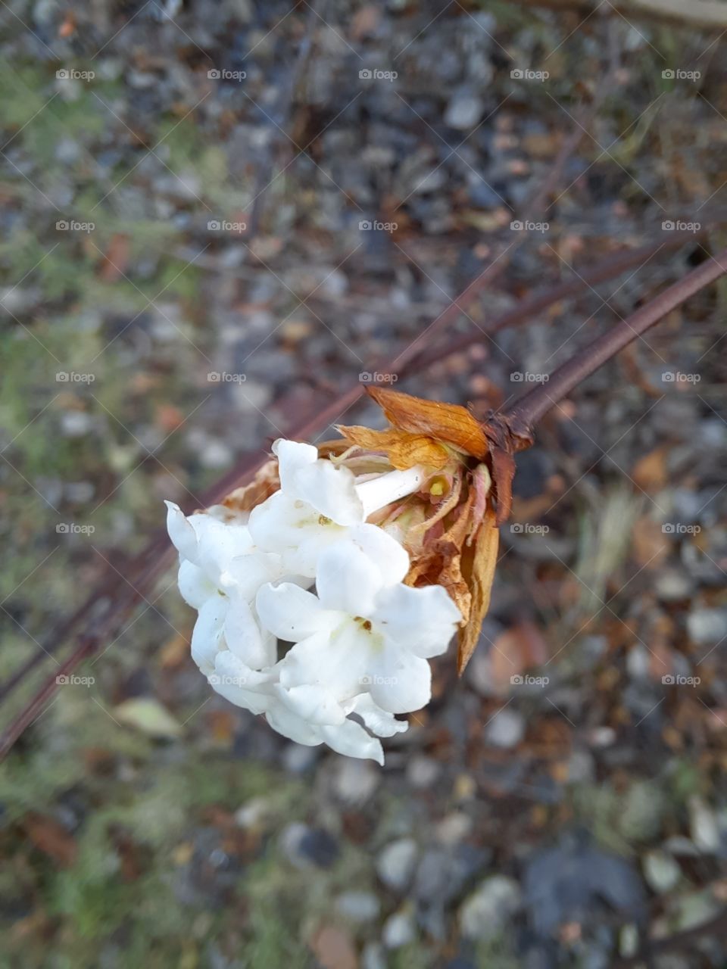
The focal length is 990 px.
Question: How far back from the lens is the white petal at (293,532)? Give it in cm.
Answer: 7.9

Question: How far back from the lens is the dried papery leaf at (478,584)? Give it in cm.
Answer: 8.4

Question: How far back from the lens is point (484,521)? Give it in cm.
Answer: 8.4

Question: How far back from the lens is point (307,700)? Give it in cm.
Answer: 7.6

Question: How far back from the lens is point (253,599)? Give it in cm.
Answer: 7.9

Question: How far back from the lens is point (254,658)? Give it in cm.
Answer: 7.9

